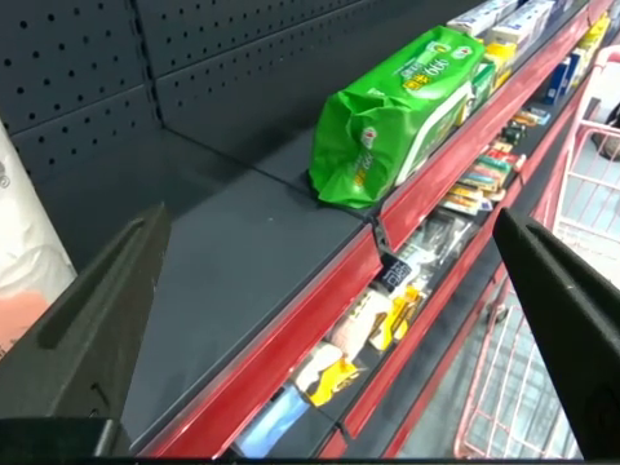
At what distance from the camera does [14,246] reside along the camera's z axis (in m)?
0.233

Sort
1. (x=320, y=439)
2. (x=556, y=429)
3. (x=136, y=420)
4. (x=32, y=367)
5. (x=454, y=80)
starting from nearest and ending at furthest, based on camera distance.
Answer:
1. (x=32, y=367)
2. (x=136, y=420)
3. (x=454, y=80)
4. (x=320, y=439)
5. (x=556, y=429)

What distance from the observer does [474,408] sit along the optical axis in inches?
46.26

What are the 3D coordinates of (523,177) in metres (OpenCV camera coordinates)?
(0.565, -0.145, 1.144)

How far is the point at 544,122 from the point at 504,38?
85.3 cm

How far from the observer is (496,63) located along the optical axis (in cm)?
52.5

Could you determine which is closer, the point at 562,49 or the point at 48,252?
the point at 48,252

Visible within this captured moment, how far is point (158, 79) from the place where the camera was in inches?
19.51

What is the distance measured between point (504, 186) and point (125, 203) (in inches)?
37.31

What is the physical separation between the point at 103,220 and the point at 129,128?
0.485ft

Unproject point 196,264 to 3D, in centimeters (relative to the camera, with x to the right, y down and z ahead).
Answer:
(-9.2, 2.6, 34.5)

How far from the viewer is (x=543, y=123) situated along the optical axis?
1.304m

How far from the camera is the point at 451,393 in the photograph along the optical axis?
1.238m

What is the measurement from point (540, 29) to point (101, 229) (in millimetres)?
696

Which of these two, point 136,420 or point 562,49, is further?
point 562,49

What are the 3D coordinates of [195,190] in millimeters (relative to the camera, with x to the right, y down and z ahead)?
(-113, -41, 418)

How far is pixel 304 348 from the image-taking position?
0.319 meters

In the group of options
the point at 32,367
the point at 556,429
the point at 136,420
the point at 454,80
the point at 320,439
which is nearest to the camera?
the point at 32,367

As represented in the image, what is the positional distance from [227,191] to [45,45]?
21.8cm

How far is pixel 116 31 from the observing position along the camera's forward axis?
17.40 inches

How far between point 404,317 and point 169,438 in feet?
1.880

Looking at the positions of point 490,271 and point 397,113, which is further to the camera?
point 490,271

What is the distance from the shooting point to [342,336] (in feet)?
2.346
